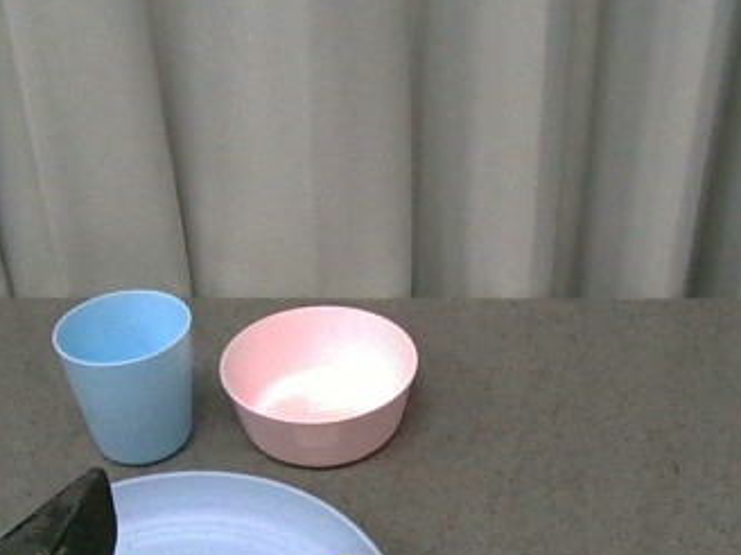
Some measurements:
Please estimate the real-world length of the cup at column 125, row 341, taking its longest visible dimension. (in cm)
I make the cup at column 125, row 341 about 10.5 centimeters.
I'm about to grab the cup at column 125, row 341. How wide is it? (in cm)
About 6.8 centimeters.
